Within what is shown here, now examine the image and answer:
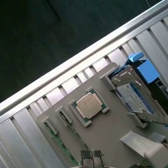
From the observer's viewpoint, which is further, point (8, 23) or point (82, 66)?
point (8, 23)

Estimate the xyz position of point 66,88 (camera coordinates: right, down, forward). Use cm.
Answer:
(-3.7, 0.9, 37.6)

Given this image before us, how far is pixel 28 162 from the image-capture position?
0.36m

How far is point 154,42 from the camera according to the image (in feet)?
1.32

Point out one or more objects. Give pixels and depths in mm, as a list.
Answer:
- hard drive (141, 97): 263 mm
- processor chip (89, 106): 353 mm
- ram (57, 140): 338 mm
- holder (119, 128): 366 mm

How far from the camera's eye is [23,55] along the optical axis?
1202 mm

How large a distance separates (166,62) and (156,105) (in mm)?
207

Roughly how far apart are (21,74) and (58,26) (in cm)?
42.3

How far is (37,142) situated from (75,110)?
10.5 centimetres

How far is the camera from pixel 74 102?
0.36 meters

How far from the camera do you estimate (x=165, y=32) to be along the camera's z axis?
1.335 feet

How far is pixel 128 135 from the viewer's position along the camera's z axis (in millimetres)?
362

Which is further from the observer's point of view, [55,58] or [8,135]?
[55,58]

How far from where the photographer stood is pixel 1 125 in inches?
14.20

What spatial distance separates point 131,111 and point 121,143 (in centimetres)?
7.1

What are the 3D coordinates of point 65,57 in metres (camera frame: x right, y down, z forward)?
(-0.127, -0.185, 1.224)

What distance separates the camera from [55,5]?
49.96 inches

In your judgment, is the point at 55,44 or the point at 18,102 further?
the point at 55,44
